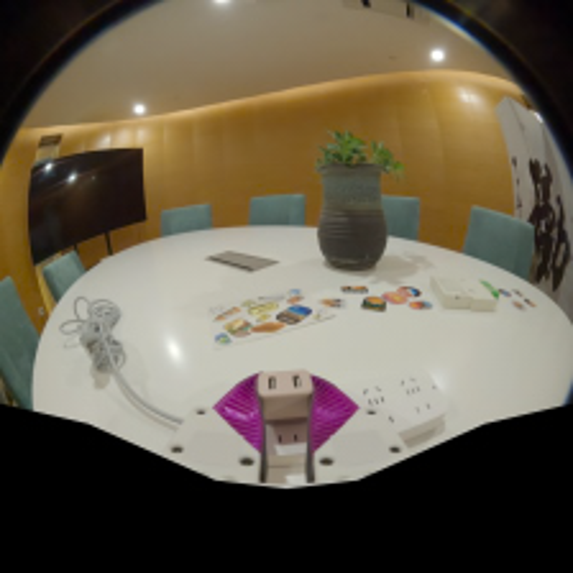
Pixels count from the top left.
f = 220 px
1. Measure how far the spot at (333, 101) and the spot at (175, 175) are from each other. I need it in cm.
The distance is about 247 centimeters.
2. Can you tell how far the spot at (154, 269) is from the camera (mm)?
The camera is 730 millimeters from the spot at (154, 269).
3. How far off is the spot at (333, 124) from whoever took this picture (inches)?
Somewhere near 89 inches.
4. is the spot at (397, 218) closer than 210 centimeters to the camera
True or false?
True.
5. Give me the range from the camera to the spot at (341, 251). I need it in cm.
The depth is 55 centimeters.
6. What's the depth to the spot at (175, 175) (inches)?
Depth: 107 inches.
